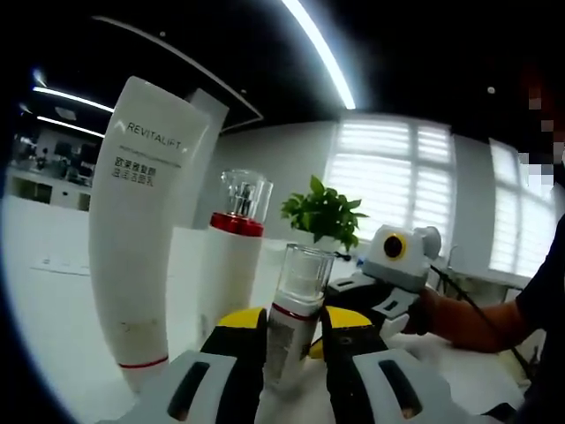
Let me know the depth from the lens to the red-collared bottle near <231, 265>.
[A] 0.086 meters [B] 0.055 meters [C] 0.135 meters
C
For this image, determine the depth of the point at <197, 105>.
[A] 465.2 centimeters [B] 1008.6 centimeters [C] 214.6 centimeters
C
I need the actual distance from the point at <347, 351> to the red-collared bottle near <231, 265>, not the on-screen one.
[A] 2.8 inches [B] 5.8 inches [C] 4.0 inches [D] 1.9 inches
C
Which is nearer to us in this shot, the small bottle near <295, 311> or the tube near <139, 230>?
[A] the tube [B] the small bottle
A
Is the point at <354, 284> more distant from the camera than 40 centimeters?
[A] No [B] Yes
A
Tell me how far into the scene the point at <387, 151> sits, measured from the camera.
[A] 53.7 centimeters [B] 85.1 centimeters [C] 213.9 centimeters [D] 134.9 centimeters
C
